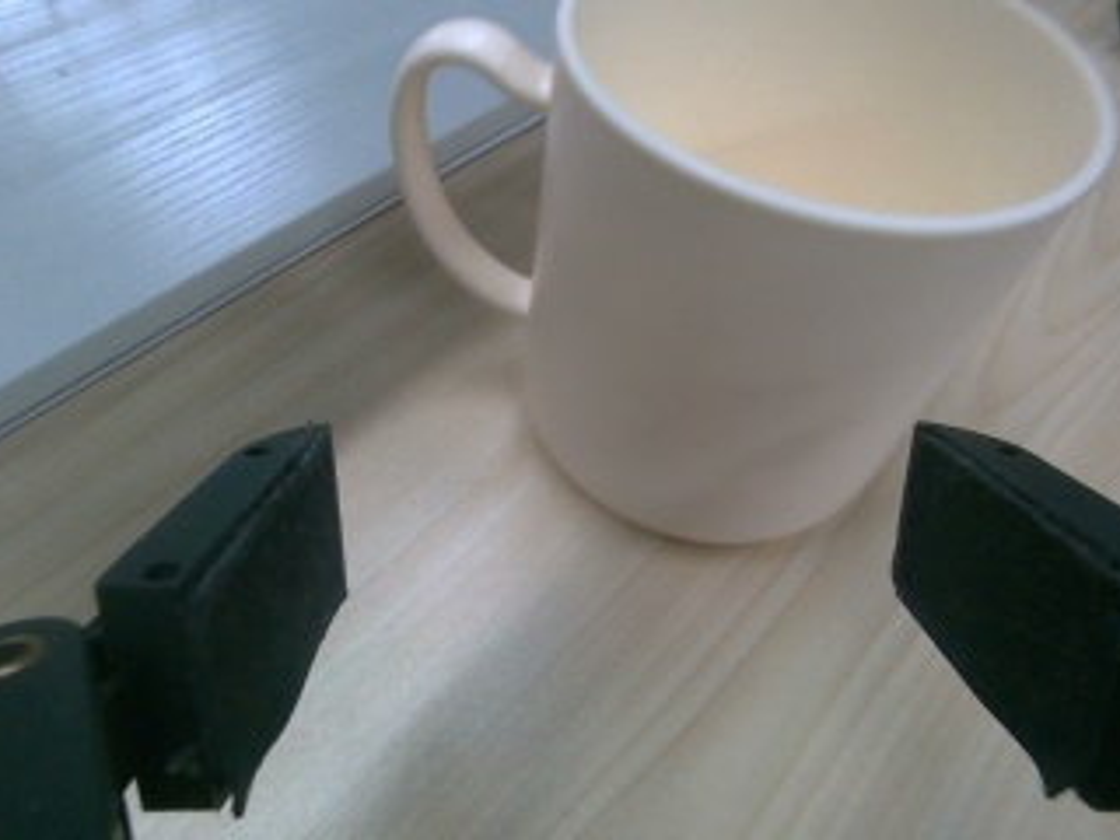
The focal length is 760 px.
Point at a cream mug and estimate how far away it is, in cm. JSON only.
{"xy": [824, 159], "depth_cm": 16.6}
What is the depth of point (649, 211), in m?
0.106
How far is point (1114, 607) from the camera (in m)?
0.065
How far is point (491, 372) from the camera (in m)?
0.188
